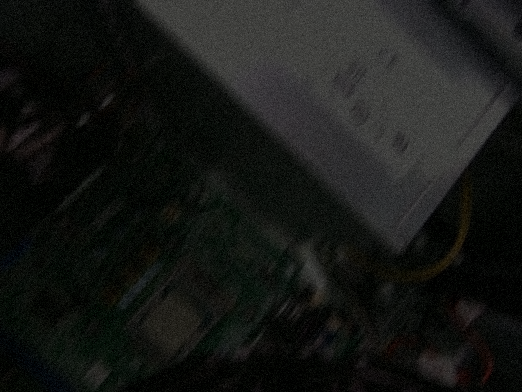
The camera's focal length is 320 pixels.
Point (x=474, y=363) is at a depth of 268 mm.
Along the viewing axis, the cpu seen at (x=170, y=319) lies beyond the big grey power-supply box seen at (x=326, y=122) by 113 mm.
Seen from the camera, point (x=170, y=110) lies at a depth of 185 mm.
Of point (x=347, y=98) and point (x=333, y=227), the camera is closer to point (x=347, y=98).
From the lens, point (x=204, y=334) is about 223 mm away.
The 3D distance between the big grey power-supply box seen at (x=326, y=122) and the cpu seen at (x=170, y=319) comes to 177 mm.
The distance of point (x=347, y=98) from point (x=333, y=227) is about 53 mm.
